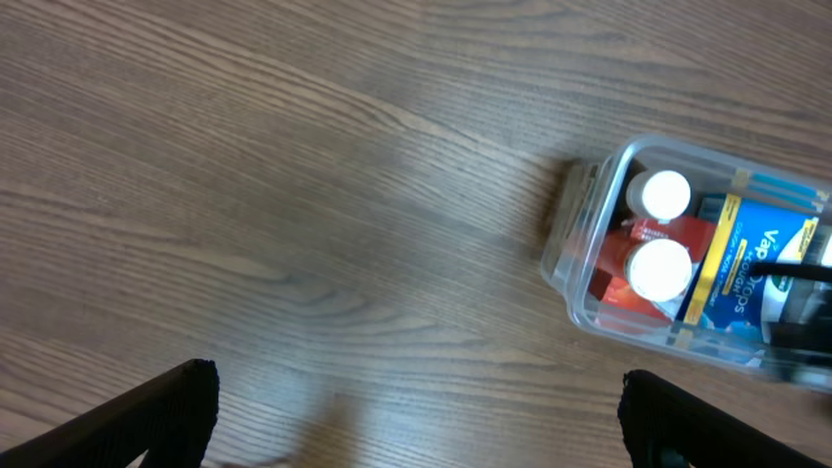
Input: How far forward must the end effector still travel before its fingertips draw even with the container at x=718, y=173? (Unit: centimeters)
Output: The container at x=718, y=173 is 20 centimeters ahead.
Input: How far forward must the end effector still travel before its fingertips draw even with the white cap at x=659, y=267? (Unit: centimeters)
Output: The white cap at x=659, y=267 is 13 centimeters ahead.
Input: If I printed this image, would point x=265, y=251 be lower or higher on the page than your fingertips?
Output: Point x=265, y=251 is higher in the image.
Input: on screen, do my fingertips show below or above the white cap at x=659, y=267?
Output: The fingertips appear below the white cap at x=659, y=267 in the image.
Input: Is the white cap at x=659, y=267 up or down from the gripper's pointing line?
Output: Go down.
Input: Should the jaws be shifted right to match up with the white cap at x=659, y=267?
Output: Yes
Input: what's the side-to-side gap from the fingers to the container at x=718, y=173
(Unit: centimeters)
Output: Something like 20 centimeters to the right.
